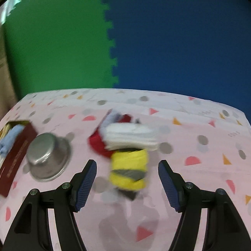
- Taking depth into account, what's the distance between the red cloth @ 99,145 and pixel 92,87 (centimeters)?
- 34 centimeters
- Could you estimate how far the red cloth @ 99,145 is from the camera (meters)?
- 0.22 meters
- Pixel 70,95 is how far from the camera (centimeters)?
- 45 centimeters
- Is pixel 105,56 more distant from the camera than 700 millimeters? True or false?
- false
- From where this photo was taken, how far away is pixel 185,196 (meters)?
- 0.06 meters
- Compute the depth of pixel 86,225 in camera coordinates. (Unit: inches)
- 5 inches
